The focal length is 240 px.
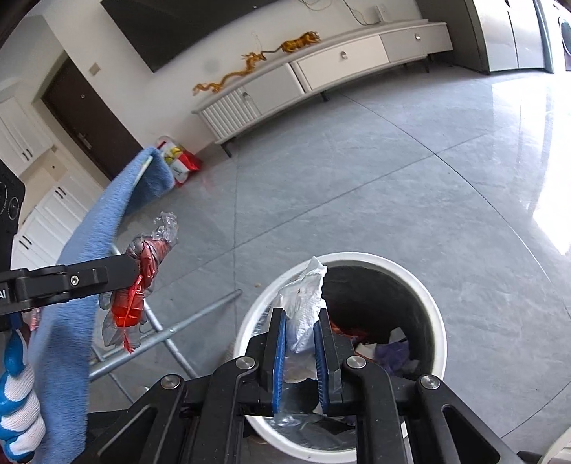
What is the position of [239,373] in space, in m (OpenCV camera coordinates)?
(-0.015, 0.044, 0.066)

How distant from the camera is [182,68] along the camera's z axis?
124.1 cm

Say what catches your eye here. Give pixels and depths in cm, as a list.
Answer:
- bin (438,331): 17.6 cm
- wrapper (143,284): 10.9 cm
- white tissue (304,300): 9.9 cm

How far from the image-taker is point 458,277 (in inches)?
16.04

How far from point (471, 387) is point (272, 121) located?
166.5 centimetres

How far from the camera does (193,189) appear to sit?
1.445m

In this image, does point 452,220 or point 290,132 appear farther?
point 290,132

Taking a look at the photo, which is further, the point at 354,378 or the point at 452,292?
the point at 452,292

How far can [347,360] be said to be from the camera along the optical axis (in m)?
0.074

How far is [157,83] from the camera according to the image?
1276 millimetres

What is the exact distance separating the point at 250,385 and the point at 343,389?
30mm

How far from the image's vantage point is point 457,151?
62.9cm

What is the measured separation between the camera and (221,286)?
29.32 inches

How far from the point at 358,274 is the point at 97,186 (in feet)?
9.642

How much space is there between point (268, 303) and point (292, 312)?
210 millimetres

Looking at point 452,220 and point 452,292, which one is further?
point 452,220

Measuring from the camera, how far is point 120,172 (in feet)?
7.416

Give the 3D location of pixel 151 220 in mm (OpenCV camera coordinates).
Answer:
(-966, -97, 1567)
